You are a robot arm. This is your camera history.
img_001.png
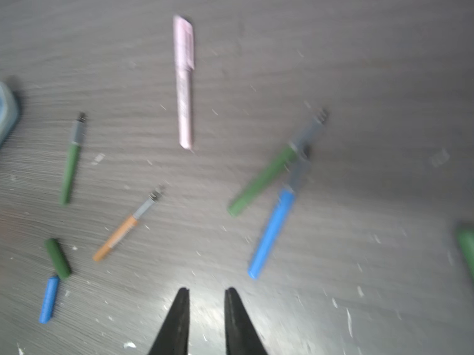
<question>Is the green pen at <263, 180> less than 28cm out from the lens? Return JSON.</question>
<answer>{"result": true}</answer>
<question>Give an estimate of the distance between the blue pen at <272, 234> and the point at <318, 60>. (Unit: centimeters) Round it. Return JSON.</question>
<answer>{"result_cm": 15}</answer>
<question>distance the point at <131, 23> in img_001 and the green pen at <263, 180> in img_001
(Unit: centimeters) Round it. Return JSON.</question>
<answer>{"result_cm": 26}</answer>
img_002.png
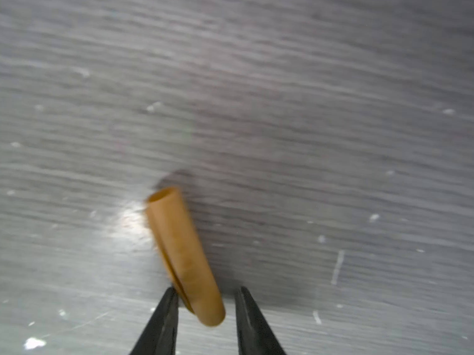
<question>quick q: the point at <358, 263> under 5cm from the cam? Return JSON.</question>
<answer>{"result": false}</answer>
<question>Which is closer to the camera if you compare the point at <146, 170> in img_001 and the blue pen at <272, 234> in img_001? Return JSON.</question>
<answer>{"result": "blue pen at <272, 234> in img_001"}</answer>
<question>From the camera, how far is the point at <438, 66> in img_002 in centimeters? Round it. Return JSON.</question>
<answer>{"result_cm": 8}</answer>
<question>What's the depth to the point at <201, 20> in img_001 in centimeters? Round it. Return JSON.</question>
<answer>{"result_cm": 24}</answer>
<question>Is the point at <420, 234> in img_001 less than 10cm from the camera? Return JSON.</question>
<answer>{"result": false}</answer>
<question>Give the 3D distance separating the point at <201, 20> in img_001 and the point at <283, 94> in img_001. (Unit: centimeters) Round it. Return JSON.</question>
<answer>{"result_cm": 13}</answer>
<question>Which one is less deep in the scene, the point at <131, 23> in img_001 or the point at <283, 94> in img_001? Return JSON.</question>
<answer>{"result": "point at <283, 94> in img_001"}</answer>
